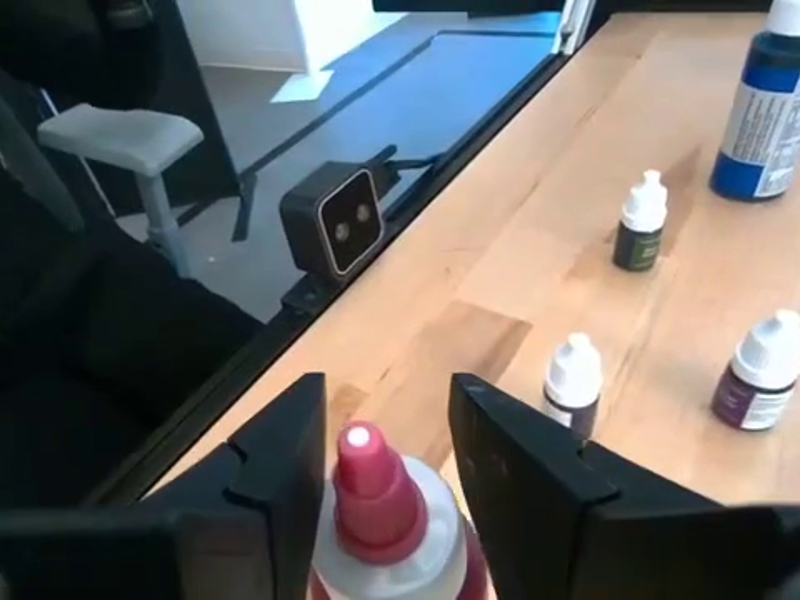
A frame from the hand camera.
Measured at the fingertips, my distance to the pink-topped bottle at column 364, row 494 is 2.9 cm.
